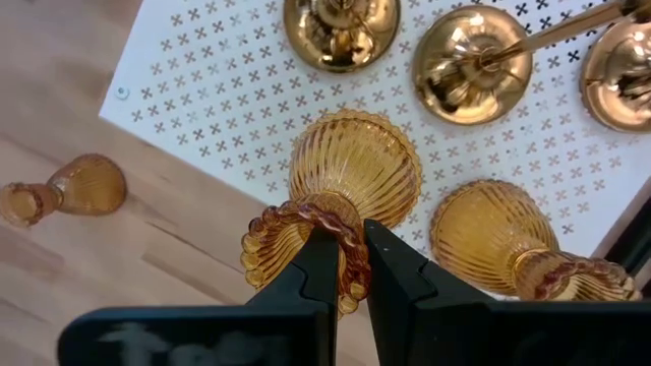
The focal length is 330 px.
Which is farther out, the spot at pixel (252, 255) or the spot at pixel (579, 278)?
Answer:
the spot at pixel (579, 278)
How far does the camera sit from the spot at pixel (331, 142) (millimeters)?
Answer:
~140 millimetres
How far is the spot at pixel (14, 136) from me, looking through this camera (millimeters)?
Answer:
~363 millimetres
Please tell me the depth of the spot at pixel (285, 120) as seen from the camera. Report lengths in millimeters.
Answer:
~205 millimetres
